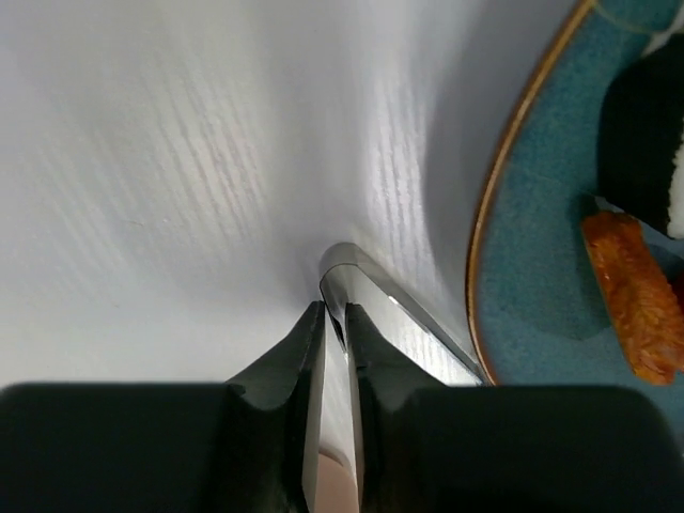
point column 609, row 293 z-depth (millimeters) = 121
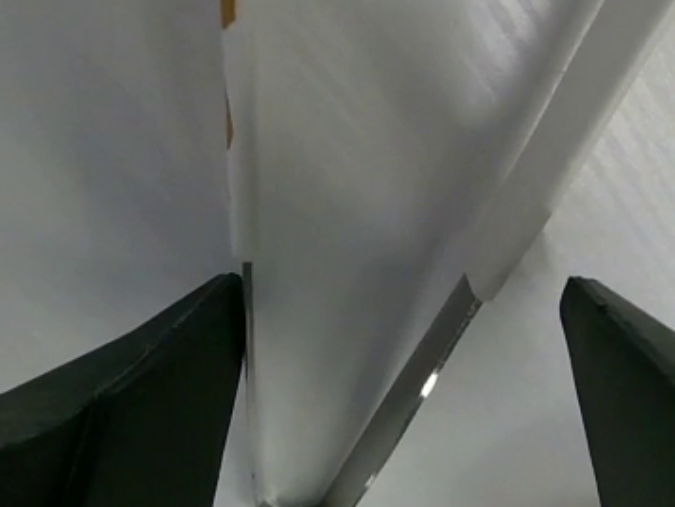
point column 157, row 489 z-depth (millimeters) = 105
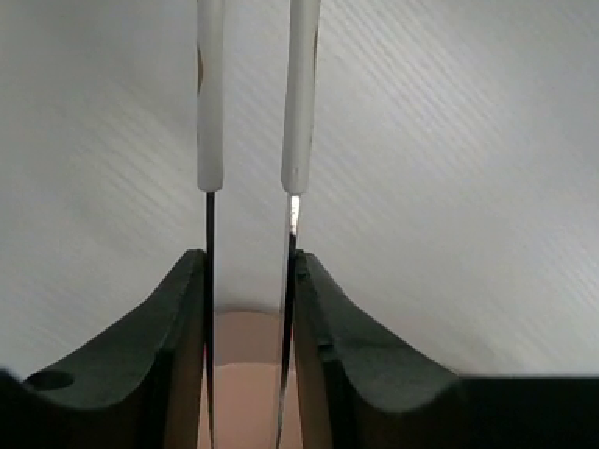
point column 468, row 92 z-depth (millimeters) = 234
